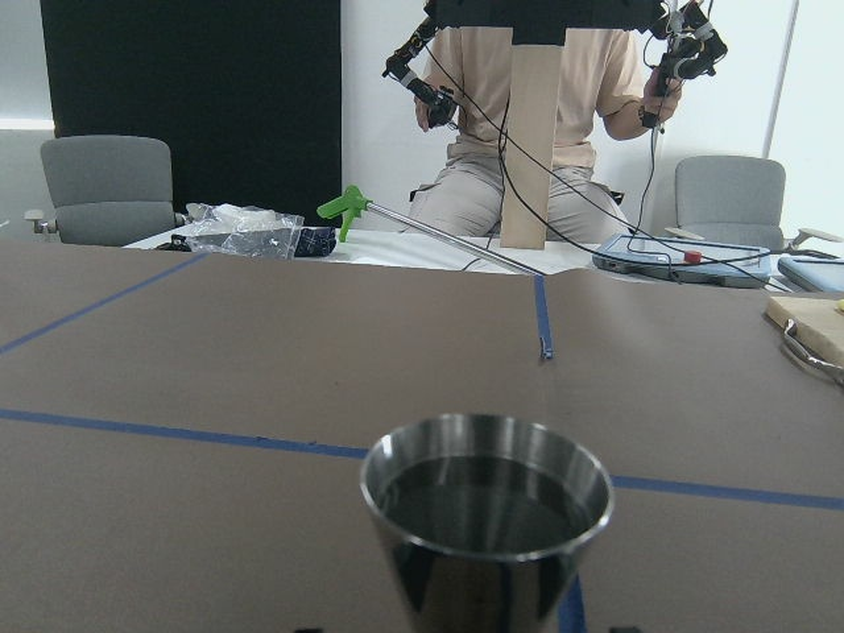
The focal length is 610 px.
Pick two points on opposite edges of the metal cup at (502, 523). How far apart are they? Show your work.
True span: about 4.2 cm
Edge pixels: (375, 523), (607, 523)
Span in pixels = 607 - 375 = 232 px
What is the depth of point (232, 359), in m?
0.45
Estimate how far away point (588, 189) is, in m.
1.57
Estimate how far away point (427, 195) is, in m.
1.58
